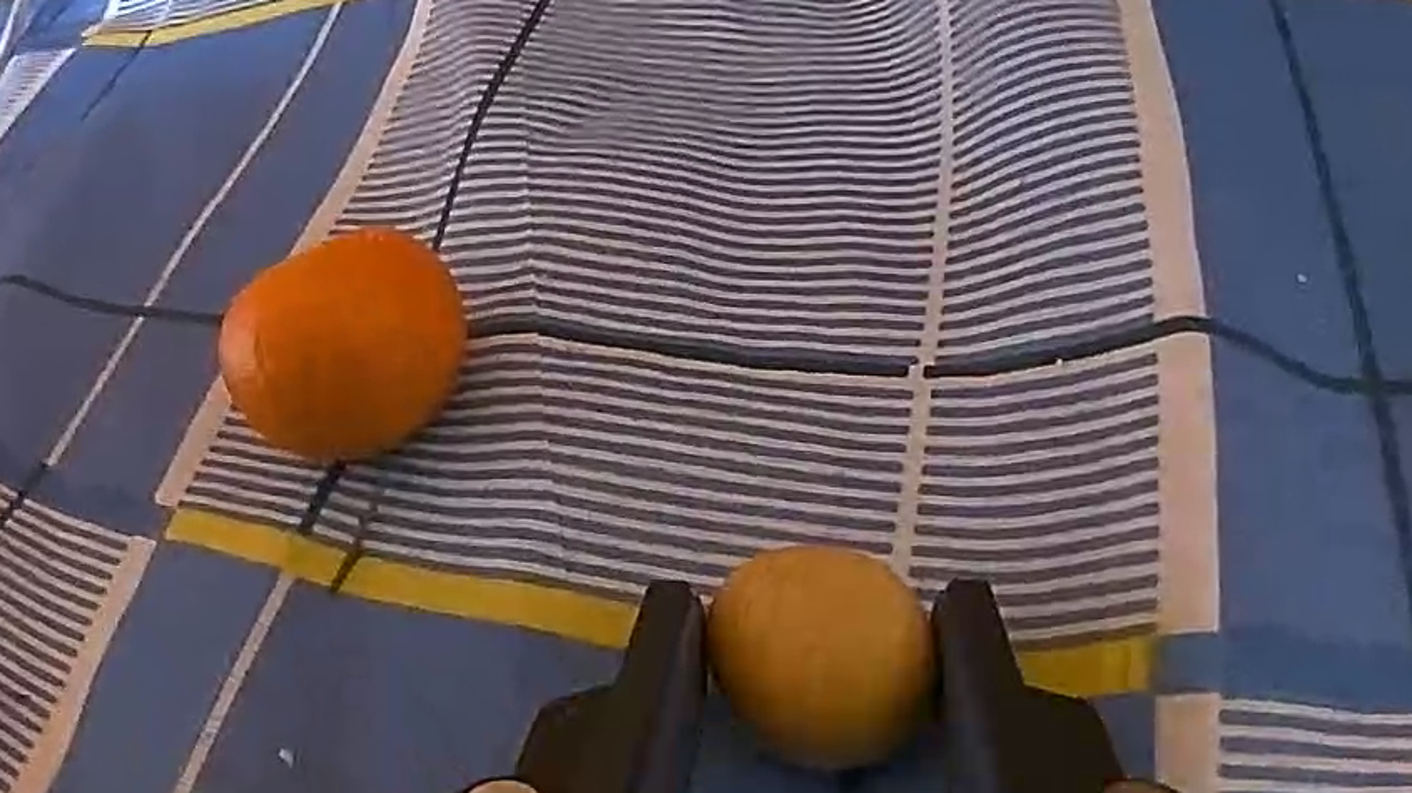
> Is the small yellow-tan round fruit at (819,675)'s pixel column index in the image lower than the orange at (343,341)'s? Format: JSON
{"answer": "no"}
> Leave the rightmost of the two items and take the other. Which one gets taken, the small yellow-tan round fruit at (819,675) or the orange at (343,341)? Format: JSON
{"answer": "the orange"}
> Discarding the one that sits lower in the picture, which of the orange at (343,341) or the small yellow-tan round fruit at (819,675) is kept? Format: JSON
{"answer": "the orange"}
